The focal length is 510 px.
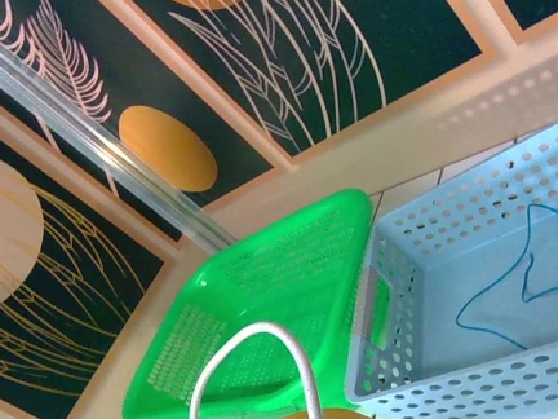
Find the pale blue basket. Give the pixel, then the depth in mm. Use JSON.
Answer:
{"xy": [518, 367], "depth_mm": 299}

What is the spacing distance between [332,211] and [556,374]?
0.329 m

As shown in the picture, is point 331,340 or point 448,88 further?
point 448,88

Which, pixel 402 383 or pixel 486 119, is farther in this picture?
pixel 486 119

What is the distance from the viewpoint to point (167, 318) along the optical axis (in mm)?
732

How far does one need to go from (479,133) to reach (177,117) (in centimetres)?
43.1

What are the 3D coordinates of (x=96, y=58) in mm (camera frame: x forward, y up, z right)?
(754, 211, -257)

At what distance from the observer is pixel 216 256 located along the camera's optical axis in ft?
2.453

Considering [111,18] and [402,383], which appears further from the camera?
[111,18]

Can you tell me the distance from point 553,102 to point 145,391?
23.45 inches

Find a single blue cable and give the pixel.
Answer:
(525, 286)

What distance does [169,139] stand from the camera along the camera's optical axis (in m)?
0.823

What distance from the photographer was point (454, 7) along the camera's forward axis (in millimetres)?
500

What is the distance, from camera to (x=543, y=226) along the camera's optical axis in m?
0.448

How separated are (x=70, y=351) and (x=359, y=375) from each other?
1.788 feet

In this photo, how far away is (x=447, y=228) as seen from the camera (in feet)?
1.617

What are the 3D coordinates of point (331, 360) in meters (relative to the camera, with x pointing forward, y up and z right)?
(0.414, -0.125, 0.044)

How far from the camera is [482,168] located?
44.5 cm

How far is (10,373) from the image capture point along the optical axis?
713 mm

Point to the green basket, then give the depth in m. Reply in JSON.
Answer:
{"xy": [284, 272], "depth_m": 0.696}
